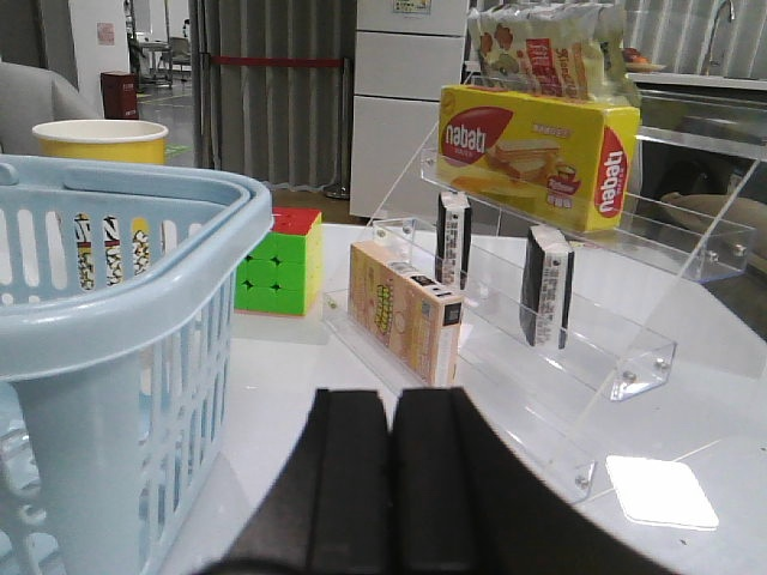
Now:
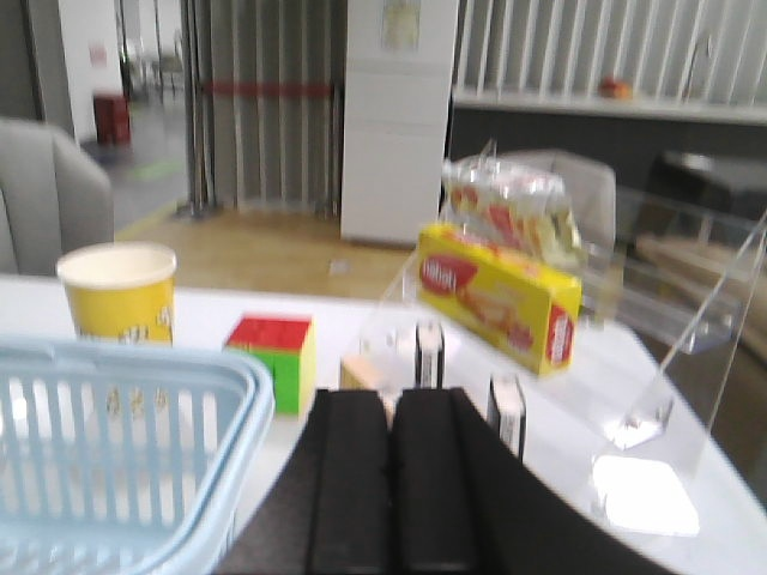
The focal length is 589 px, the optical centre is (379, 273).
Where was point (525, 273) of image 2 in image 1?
[571, 102]
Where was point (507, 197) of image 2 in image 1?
[549, 17]
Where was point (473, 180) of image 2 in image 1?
[507, 14]
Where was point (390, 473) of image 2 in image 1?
on the gripper
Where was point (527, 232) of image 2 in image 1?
[572, 63]
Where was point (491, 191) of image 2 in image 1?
[529, 18]
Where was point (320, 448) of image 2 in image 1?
on the gripper
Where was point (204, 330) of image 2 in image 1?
hidden
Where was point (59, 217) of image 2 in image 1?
hidden
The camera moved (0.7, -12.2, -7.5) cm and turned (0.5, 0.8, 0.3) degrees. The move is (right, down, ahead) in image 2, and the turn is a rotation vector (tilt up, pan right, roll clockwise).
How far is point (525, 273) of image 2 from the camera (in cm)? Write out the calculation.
Match in image 1: (571, 102)
Lens distortion: small
Corrected for the turn = (571, 102) rotated by (-0.5, -0.8, -0.3) degrees = (561, 107)
Parallax in y = 107 − 273 = -166 px
Pixels from centre = 107 − 273 = -166 px
Depth = (focal length × move down − pixels from centre × move ahead) / parallax = (589 × (-12.2) − (-166) × (-7.5)) / (-166) = (-7185.8 − 1245) / (-166) = -8430.8 / (-166) = 50.8 cm
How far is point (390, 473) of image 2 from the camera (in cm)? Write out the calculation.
Match in image 1: it moves with the camera, so can't triangulate
Depth ≈ 9.2 cm
